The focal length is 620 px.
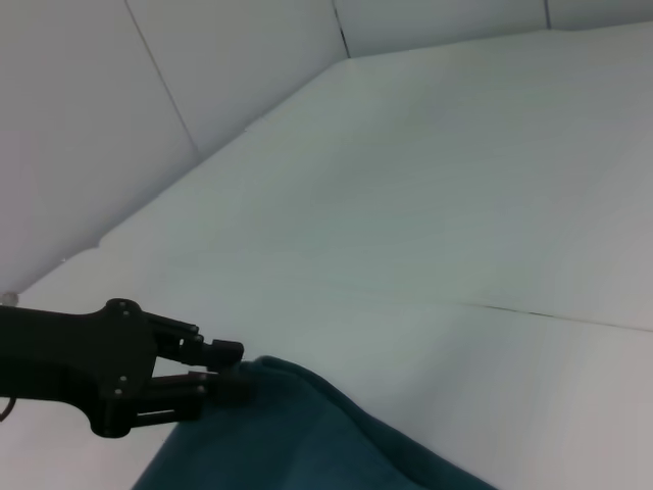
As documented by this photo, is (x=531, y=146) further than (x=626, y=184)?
Yes

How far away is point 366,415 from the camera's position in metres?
0.394

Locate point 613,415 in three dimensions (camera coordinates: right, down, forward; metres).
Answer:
(0.152, 0.091, 0.337)

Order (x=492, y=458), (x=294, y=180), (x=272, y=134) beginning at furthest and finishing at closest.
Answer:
(x=272, y=134) > (x=294, y=180) > (x=492, y=458)

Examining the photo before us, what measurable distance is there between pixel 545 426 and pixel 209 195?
0.571 metres

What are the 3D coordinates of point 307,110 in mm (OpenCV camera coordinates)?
(-39, -215, 972)

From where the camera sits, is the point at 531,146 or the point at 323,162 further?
the point at 323,162

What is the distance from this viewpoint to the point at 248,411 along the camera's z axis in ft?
1.377

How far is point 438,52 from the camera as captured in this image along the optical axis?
995 mm

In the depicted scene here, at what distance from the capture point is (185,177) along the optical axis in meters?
0.906

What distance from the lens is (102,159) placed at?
83.2 centimetres

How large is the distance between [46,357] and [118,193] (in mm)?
571

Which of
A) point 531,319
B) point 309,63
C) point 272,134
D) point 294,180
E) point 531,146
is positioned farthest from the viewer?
point 309,63

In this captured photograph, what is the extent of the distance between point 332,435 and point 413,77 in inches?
26.85

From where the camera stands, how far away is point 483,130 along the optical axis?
70.2cm

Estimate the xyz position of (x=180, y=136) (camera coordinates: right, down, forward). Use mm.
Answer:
(-226, -165, 921)

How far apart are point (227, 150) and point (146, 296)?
371 mm

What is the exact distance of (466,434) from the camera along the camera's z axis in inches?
14.12

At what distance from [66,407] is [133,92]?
484 mm

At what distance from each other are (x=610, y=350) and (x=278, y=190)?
0.462m

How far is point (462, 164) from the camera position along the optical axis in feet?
2.117

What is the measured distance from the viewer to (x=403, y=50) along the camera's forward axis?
107.0cm

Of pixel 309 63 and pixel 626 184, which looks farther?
pixel 309 63
